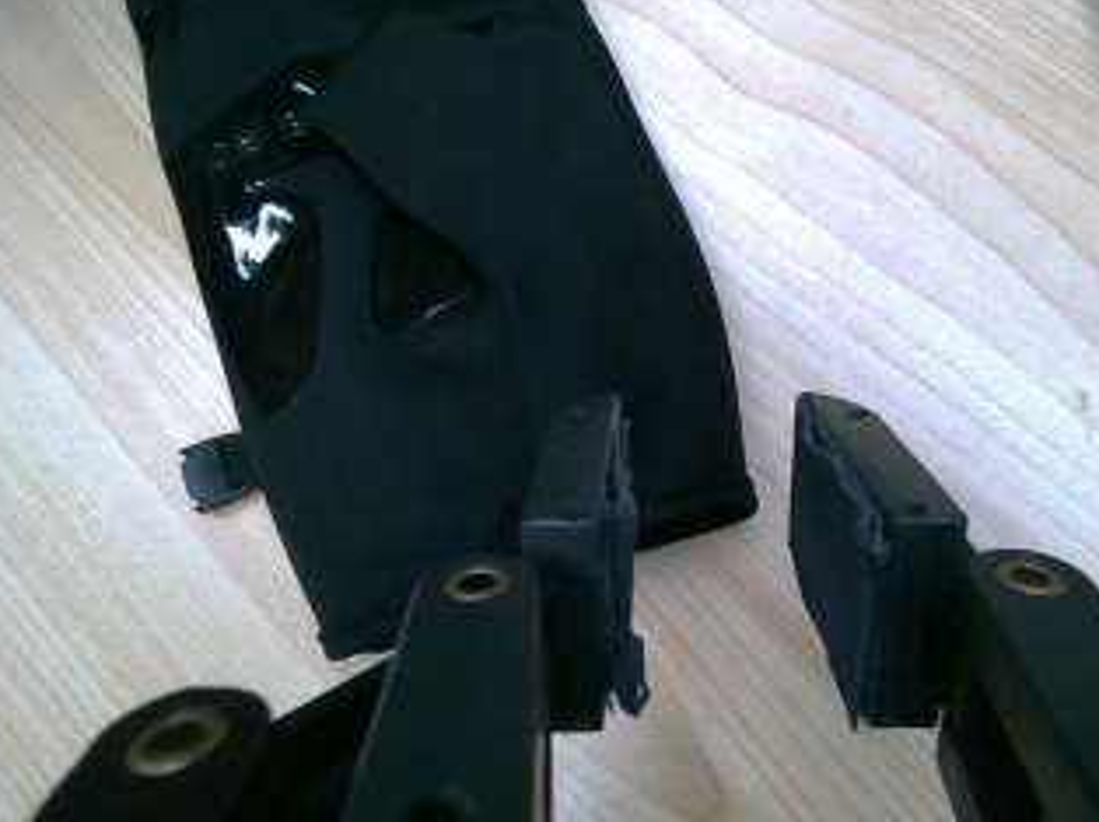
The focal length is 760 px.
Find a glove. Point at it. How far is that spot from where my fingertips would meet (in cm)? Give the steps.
Where the fingertips would meet: at (706, 446), depth ≈ 11.2 cm
Glove: at (449, 264), depth ≈ 14.4 cm
Forward = object depth - fingertip depth = 14.4 - 11.2 = 3.2 cm
Right of the fingertips ≈ -4.6 cm
Down from the fingertips ≈ -3.3 cm
Total distance = sqrt(forward^2 + right^2 + down^2) = sqrt(3.2^2 + (-4.6)^2 + (-3.3)^2) = 6.5 cm
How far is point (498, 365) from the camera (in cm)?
13.9
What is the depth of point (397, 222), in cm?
14.7
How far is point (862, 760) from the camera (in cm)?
13.5
